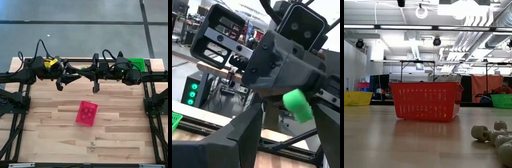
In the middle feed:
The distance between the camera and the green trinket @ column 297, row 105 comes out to 3.7 inches.
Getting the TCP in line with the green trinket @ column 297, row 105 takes 0.1 inches right and 0.4 inches up.
